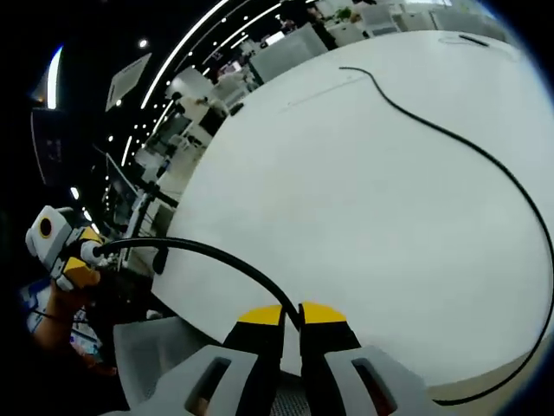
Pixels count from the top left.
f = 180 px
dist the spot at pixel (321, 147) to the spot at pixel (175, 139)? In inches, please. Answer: about 197.6 inches
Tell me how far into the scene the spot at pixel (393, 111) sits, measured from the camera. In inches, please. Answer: about 9.3 inches
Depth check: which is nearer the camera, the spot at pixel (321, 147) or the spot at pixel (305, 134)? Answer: the spot at pixel (321, 147)
